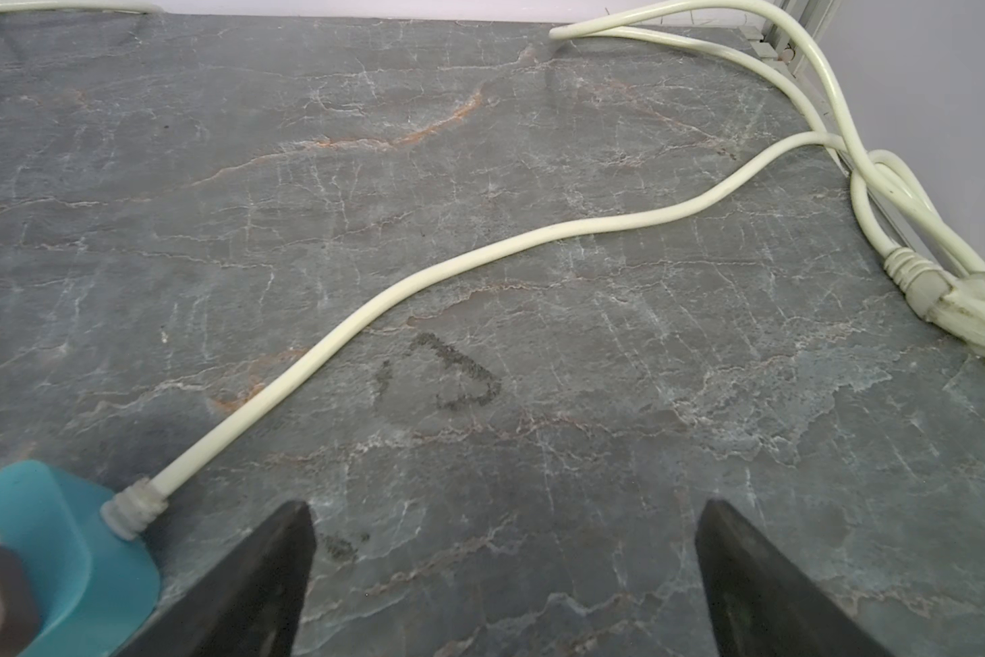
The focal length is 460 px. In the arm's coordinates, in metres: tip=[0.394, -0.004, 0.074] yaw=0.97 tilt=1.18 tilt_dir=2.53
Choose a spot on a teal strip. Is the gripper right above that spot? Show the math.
Teal strip: pixel (67, 552)
Going straight down, the gripper lands at: (496, 581)
Error right in the picture: about -0.109 m
Error up in the picture: about 0.003 m
Picture right, in the arm's axes = (cos(yaw), sin(yaw)) = (cos(0.97), sin(0.97)) = (0.565, 0.825)
Picture up, in the arm's axes = (-sin(yaw), cos(yaw)) = (-0.825, 0.565)
Move = error right * picture right + error up * picture up = -0.109 * (0.565, 0.825) + 0.003 * (-0.825, 0.565) = (-0.064, -0.088) m
New position = tip + move = (0.394, -0.004) + (-0.064, -0.088) = (0.330, -0.092) m
Distance to move = sqrt((-0.064)^2 + (-0.088)^2) = 0.109 m
Lined up (within 0.02 m)? 0.109 >= 0.02, so no
